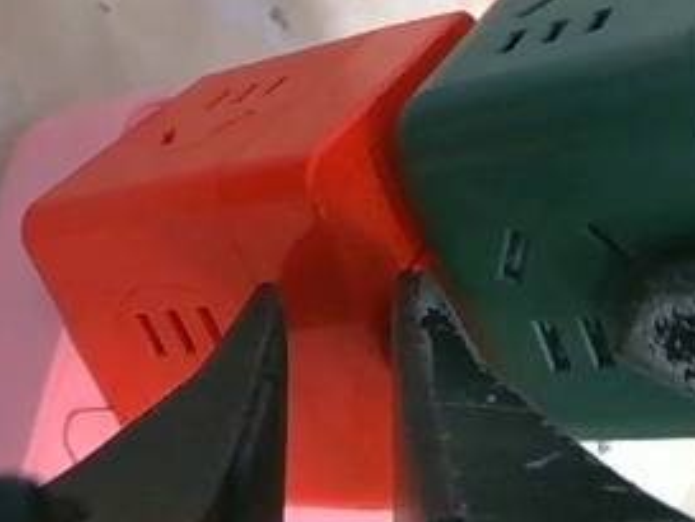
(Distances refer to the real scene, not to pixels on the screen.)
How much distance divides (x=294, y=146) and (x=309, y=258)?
0.015 metres

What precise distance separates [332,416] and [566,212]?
43mm

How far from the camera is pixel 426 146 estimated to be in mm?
145

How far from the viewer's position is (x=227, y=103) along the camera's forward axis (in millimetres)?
172

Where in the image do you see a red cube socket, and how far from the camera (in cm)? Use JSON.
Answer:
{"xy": [238, 184], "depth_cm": 14.7}

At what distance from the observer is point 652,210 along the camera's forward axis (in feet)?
0.441

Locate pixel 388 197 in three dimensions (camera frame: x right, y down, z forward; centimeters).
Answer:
(0.5, -0.9, 14.7)

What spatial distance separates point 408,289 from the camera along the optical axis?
13.8 centimetres

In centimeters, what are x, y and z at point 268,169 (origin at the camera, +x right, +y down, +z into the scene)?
(-1.0, -1.2, 14.4)

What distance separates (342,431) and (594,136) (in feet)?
0.177

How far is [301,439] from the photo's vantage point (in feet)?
0.519

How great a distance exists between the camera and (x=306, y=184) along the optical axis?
140 millimetres

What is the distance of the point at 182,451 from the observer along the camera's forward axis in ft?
0.288

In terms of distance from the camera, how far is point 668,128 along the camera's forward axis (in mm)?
128
